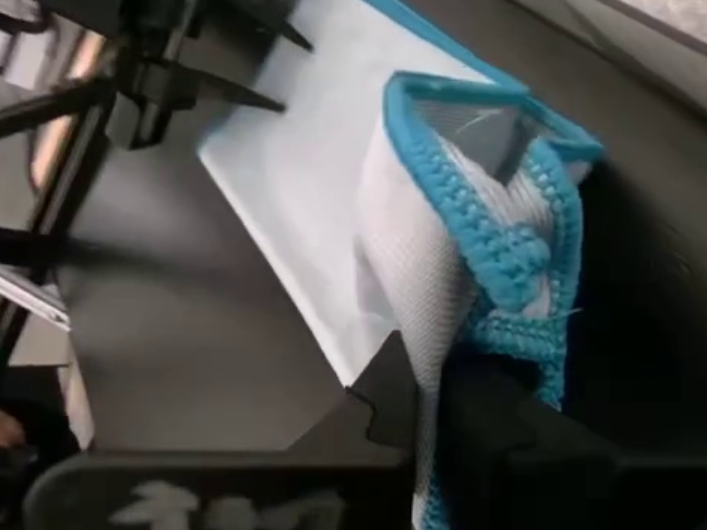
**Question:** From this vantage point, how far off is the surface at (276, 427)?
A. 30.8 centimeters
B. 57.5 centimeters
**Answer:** A.

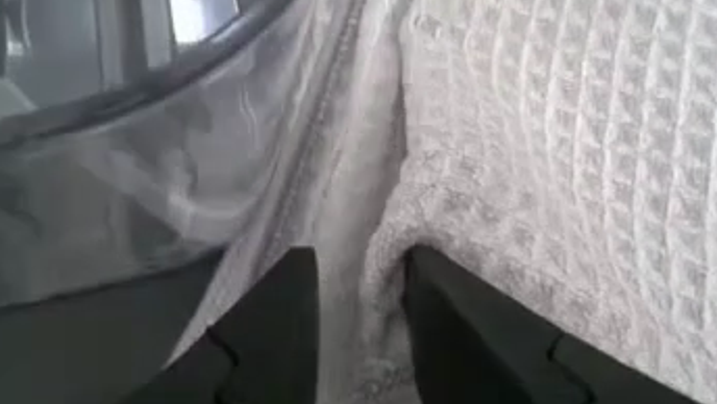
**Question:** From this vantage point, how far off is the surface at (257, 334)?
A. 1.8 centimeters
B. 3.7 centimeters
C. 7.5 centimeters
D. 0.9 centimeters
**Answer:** C.

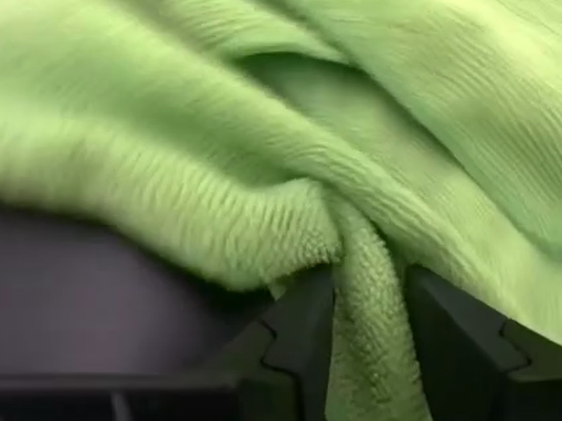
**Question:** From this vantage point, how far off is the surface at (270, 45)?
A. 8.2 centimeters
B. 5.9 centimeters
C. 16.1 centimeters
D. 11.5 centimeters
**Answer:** D.

